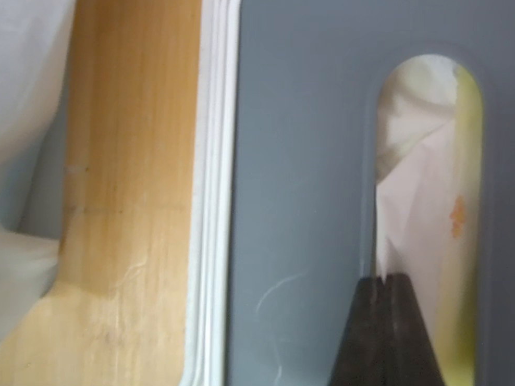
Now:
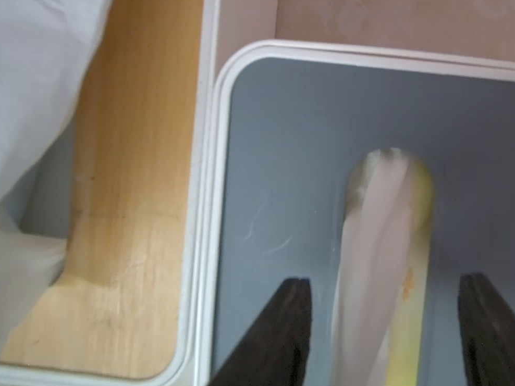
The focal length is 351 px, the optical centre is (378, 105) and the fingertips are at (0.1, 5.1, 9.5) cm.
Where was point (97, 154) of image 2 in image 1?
[92, 142]
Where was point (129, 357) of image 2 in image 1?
[130, 380]
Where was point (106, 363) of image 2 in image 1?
out of view
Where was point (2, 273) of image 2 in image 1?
out of view
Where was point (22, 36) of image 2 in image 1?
out of view
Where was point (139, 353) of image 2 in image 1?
[142, 375]
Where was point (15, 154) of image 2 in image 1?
out of view
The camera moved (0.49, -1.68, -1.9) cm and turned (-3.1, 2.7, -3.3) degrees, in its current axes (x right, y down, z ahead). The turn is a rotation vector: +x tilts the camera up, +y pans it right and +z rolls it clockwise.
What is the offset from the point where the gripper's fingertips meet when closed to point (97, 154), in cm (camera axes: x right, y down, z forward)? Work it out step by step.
Same point in image 1: (92, 142)
Lens distortion: small
Without the rotation = (92, 142) rotated by (3.1, -2.7, 3.3) degrees = (63, 106)
Shift in y = 106 - 154 = -48 px
Pixels from centre = 106 - 105 = 1 px
Depth = (focal length × move down - pixels from centre × move ahead) / shift = (351 × (-1.68) - 1 × (-1.9)) / (-48) = (-589.68 - (-1.9)) / (-48) = -587.78 / (-48) = 12.2 cm
Right of the camera = (x - centre x) × depth / focal length = (97 - 378) × 12.2 / 351 = -9.8 cm
Down from the camera = (y - centre y) × depth / focal length = (154 - 105) × 12.2 / 351 = 1.7 cm
Offset = (right, down, depth) - fingertips = (-9.8, 1.7, 12.2) - (0.1, 5.1, 9.5) = (-9.9, -3.4, 2.7) cm
Would closing now pinch that exact spot? no
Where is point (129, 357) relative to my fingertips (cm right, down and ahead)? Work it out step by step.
Same point in image 1: (130, 380)
Lens distortion: small
Without the rotation = (130, 380) rotated by (3.1, -2.7, 3.3) degrees = (100, 345)
Shift in x = 100 - 129 = -29 px
Pixels from centre = 100 - 378 = -278 px
Depth = (focal length × move right - pixels from centre × move ahead) / shift = (351 × 0.49 - (-278) × (-1.9)) / (-29) = (171.99 - 528.2) / (-29) = -356.21 / (-29) = 12.3 cm
Right of the camera ≈ -8.8 cm
Down from the camera ≈ 8.3 cm
Offset = (right, down, depth) - fingertips = (-8.8, 8.3, 12.3) - (0.1, 5.1, 9.5) = (-8.9, 3.2, 2.8) cm
Would closing now pinch that exact spot? no
